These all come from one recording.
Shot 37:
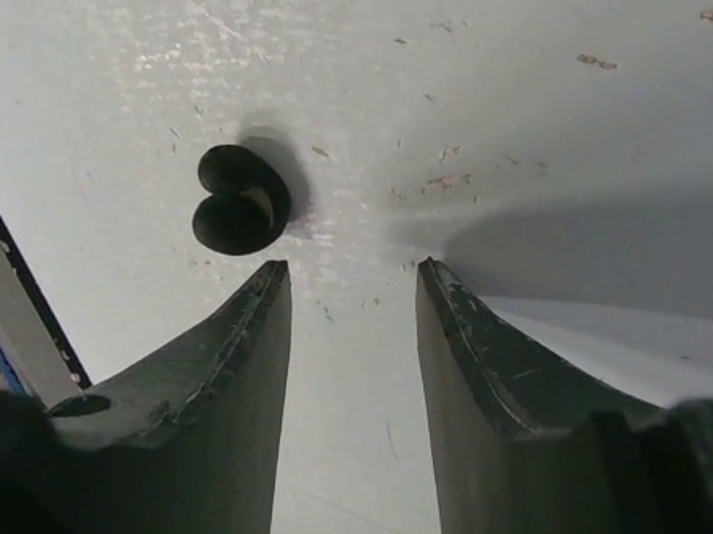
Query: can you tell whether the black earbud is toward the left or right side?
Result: Left
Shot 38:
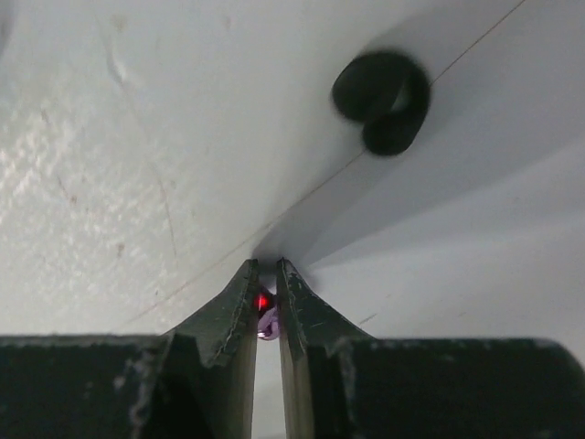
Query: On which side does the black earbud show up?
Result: Right
